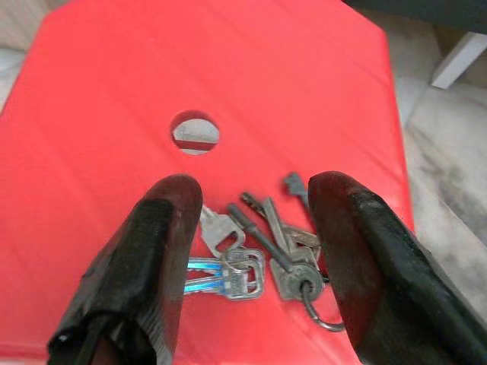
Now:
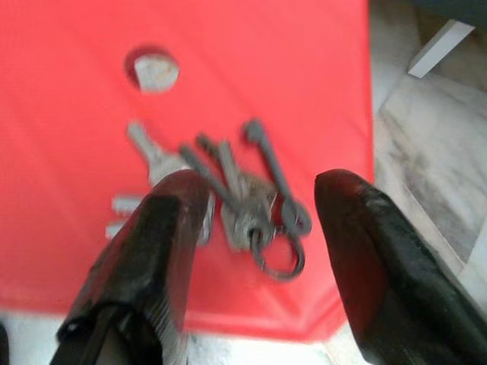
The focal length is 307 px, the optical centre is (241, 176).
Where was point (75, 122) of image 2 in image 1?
[134, 189]
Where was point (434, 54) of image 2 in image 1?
[457, 64]
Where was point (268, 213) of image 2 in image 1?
[315, 265]
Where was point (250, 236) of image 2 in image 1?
[301, 288]
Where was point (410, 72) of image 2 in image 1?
[434, 84]
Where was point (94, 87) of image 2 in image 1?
[147, 155]
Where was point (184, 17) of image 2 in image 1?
[219, 82]
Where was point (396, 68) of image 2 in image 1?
[419, 81]
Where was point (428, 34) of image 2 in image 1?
[448, 45]
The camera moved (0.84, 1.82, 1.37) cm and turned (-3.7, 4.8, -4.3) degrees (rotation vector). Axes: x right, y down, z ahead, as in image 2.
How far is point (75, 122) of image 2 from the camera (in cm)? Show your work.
In image 1: (134, 189)
Lens distortion: small
Corrected for the turn = (134, 189) rotated by (3.7, -4.8, 4.3) degrees = (104, 160)
Parallax in y = 160 - 122 = 38 px
Pixels from centre = 160 - 176 = -16 px
Depth = (focal length * move down - pixels from centre * move ahead) / parallax = (307 * 1.82 - (-16) * 1.37) / 38 = (558.74 - (-21.92)) / 38 = 580.66 / 38 = 15.3 cm
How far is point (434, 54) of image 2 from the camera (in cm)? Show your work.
In image 1: (457, 64)
Lens distortion: small
Corrected for the turn = (457, 64) rotated by (3.7, -4.8, 4.3) degrees = (433, 63)
Parallax in y = 63 - 54 = 9 px, too small to triangulate
Depth by eye: about 69.8 cm
